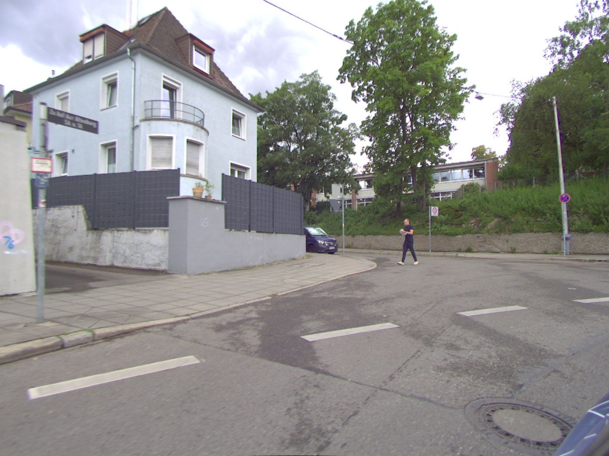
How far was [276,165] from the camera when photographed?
1589 inches

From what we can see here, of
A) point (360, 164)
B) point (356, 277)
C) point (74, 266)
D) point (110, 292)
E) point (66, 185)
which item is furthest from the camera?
point (360, 164)

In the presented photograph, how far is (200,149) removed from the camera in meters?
16.5

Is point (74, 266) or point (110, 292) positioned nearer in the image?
point (110, 292)

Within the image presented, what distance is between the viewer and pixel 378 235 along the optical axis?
102 ft

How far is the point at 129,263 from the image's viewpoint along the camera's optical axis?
478 inches

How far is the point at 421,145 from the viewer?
32.9 m

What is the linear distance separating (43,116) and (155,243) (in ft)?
23.3

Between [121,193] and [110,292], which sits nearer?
[110,292]

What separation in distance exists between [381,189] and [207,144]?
15.1 m

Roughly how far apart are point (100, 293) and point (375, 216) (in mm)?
28394

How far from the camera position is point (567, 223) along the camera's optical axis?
20.9m

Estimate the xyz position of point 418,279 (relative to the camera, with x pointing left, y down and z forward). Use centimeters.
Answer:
(-311, 136, 1038)

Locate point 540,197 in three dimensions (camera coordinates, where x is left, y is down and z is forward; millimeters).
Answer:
(-14275, -1798, 23204)

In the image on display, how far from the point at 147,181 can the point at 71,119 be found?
22.7ft

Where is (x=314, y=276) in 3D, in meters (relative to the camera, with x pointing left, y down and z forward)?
(-0.28, 1.39, 11.29)

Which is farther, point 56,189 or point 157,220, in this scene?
point 56,189

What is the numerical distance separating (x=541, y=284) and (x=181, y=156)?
43.2 ft

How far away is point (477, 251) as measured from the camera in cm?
2418

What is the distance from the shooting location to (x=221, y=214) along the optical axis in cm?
1244

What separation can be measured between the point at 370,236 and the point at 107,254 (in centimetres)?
2287

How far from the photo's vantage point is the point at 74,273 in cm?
1010

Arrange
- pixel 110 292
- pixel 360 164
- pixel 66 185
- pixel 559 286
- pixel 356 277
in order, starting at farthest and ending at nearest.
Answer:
pixel 360 164 → pixel 66 185 → pixel 356 277 → pixel 559 286 → pixel 110 292
